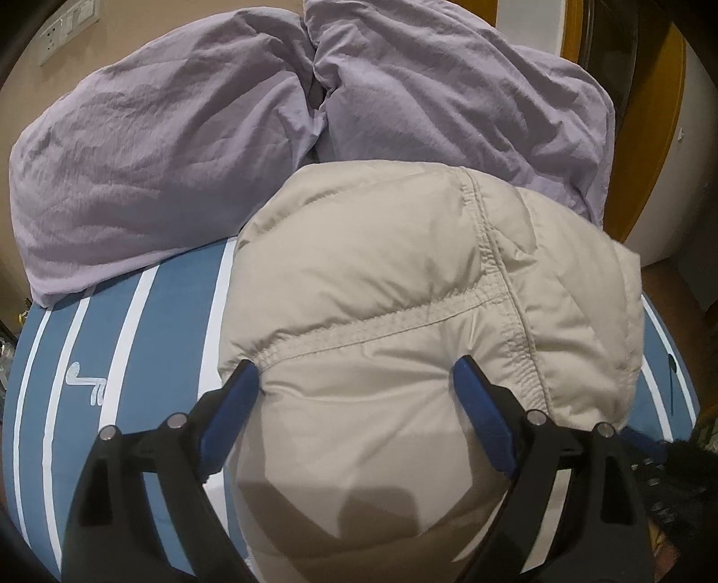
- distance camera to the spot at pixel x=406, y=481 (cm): 8.8
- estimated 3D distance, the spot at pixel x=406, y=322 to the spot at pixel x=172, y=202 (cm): 31.3
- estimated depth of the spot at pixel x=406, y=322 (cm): 11.6
